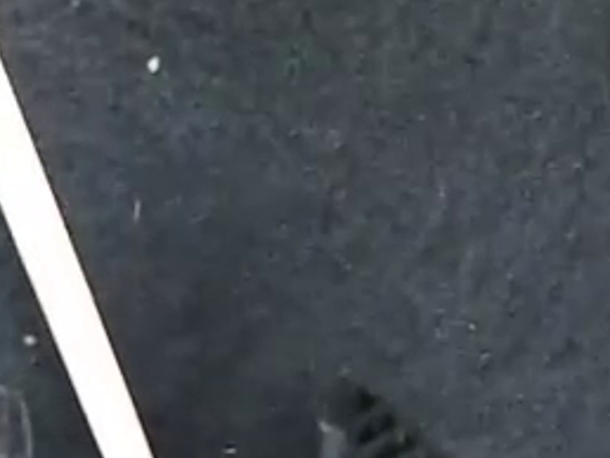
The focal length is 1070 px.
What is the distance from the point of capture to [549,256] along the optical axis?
164mm

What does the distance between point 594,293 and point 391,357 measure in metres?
0.034

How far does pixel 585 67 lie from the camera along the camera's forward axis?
0.156 metres

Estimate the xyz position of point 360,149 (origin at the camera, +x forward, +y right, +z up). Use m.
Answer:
(0.144, 0.007, 0.010)

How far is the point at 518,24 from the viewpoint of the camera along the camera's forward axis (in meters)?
0.150

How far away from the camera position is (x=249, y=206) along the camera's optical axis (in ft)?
0.457

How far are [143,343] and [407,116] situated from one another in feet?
0.150

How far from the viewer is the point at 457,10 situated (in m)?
0.145

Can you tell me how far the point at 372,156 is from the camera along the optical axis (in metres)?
0.145

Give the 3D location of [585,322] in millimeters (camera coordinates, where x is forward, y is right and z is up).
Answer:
(171, 41, -14)

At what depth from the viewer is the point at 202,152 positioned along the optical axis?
0.134 metres

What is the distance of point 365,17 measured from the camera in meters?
0.139

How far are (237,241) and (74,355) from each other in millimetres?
26

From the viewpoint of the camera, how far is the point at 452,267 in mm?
156

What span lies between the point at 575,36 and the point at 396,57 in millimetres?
27

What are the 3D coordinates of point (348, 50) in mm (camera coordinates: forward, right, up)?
(139, 5, 22)

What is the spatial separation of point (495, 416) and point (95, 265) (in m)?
0.070
